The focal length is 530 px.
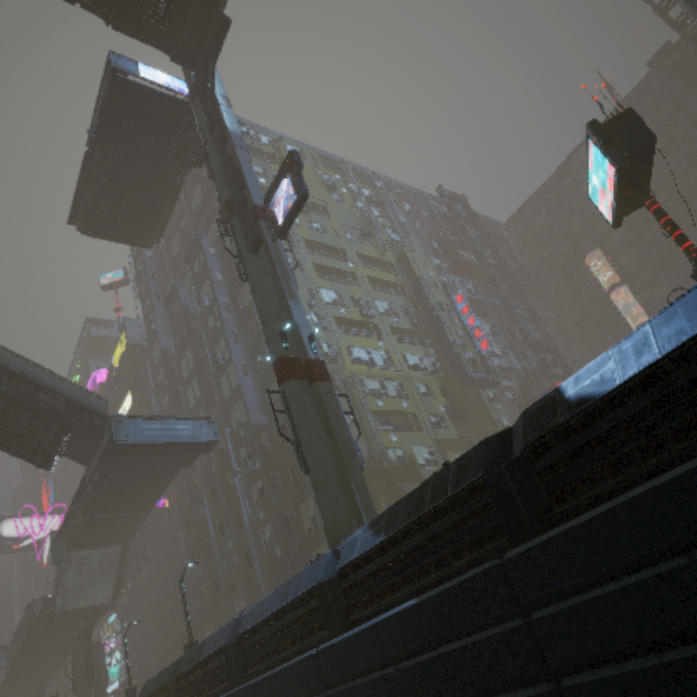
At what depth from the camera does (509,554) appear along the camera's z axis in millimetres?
8192

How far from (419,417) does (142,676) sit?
139 feet

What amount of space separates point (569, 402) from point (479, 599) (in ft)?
11.7

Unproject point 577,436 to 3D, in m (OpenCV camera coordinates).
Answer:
(3.49, 1.36, 8.07)

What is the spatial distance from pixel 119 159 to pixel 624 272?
193 feet

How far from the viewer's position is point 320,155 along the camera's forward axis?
200ft

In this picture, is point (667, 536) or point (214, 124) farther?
point (214, 124)

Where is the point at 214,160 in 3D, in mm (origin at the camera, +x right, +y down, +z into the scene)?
(-6448, -8802, 26653)

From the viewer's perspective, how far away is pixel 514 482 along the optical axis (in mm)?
8739

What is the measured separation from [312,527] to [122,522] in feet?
50.9

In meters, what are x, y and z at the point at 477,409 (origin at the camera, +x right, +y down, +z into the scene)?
(11.36, 5.55, 46.89)

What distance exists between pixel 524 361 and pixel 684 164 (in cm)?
2986

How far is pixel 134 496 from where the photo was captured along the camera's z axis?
114 ft

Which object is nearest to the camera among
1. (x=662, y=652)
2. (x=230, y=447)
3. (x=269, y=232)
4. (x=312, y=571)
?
(x=662, y=652)

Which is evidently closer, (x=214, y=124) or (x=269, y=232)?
(x=269, y=232)

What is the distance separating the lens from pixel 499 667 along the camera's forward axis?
8010 millimetres

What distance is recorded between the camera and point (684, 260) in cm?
6094

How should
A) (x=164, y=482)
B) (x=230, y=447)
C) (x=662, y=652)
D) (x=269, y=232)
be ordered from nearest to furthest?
(x=662, y=652) → (x=269, y=232) → (x=164, y=482) → (x=230, y=447)

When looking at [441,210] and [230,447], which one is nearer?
[230,447]

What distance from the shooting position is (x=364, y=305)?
154ft

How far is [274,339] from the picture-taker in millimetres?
20689

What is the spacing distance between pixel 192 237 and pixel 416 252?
21.9 metres

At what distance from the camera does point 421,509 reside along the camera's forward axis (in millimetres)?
10533
